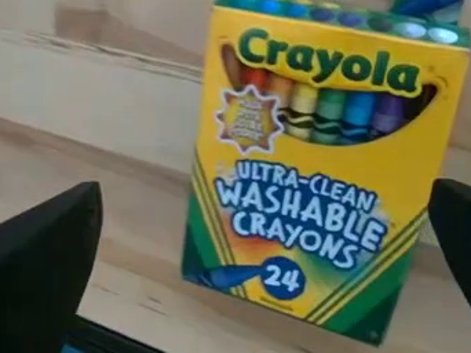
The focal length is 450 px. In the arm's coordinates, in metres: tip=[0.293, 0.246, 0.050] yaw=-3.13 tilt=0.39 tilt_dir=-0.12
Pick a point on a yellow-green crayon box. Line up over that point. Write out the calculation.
Yellow-green crayon box: at (333, 77)
Going straight down, the gripper lands at: (303, 156)
Offset right in the picture ~ 0.007 m
Offset up in the picture ~ 0.025 m
Picture right, in the arm's axes = (cos(yaw), sin(yaw)) = (cos(-3.13), sin(-3.13)) = (-1.000, -0.012)
Picture up, in the arm's axes = (-sin(yaw), cos(yaw)) = (0.012, -1.000)
Move = offset right * picture right + offset up * picture up = 0.007 * (-1.000, -0.012) + 0.025 * (0.012, -1.000) = (-0.007, -0.025) m
New position = tip + move = (0.293, 0.246) + (-0.007, -0.025) = (0.286, 0.221) m
Length of the move = sqrt((-0.007)**2 + (-0.025)**2) = 0.026 m
Lined up already (within 0.02 m)? 0.026 >= 0.02, so no
